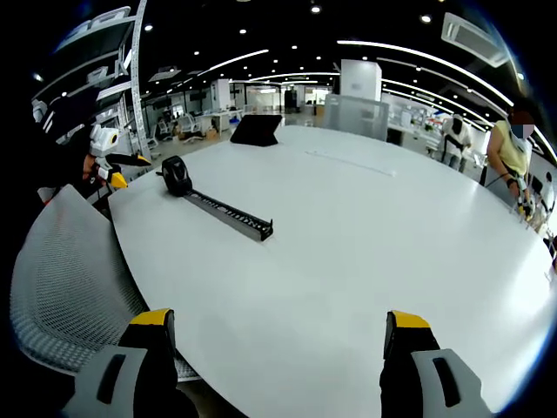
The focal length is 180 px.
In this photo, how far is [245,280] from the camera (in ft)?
0.64

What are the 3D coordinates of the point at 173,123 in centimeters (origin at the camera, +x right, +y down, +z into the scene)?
(-306.6, -284.2, 412.2)

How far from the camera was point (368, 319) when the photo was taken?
0.495 feet

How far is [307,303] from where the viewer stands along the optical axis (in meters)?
0.17

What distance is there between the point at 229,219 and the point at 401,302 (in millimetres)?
263

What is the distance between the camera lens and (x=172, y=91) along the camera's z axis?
4077 millimetres

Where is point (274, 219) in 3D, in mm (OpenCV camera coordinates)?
(-8, -3, 282)

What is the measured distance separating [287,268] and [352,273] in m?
0.08

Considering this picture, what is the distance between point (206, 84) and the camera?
450.1 cm

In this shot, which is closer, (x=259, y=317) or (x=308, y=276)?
(x=259, y=317)

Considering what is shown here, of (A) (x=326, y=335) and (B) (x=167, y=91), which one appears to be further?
(B) (x=167, y=91)

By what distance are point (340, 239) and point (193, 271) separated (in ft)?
0.65

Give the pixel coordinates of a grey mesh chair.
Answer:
(70, 288)

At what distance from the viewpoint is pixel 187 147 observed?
134.21 inches

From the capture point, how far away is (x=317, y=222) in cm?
27.4

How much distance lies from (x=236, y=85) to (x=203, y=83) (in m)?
1.15

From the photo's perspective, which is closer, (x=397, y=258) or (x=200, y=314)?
(x=200, y=314)

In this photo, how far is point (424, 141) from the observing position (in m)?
1.70
